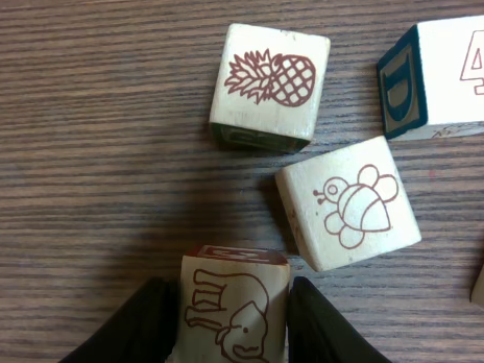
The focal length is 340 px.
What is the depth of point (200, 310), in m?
0.09
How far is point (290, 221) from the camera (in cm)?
10.7
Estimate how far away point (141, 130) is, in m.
0.13
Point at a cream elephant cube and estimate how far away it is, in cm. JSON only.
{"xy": [235, 316], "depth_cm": 8.5}
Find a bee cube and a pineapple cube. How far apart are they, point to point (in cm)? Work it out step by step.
Bee cube: at (351, 204), depth ~ 9.2 cm
Pineapple cube: at (268, 87), depth ~ 9.7 cm
Offset in the image plane ~ 4.0 cm
Depth offset = 9.7 - 9.2 = 0.5 cm
Total distance = sqrt(offset in the image plane**2 + depth offset**2) = sqrt(4.0**2 + 0.5**2) = 4.0 cm
